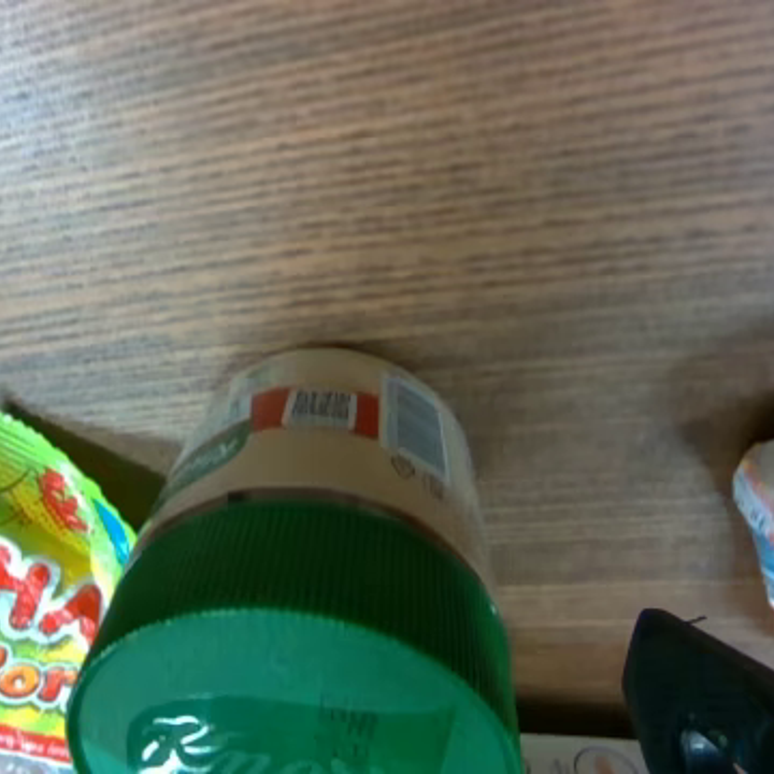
**The gripper won't move. Which way, right or left in this image, does the colourful printed packet @ 35,538 have to travel to get in line with it?**
right

**After the gripper moves 1 in in its pointing direction, are the fingertips beyond the point level with the colourful printed packet @ 35,538? Write 1 for yes and 0 for no.**
0

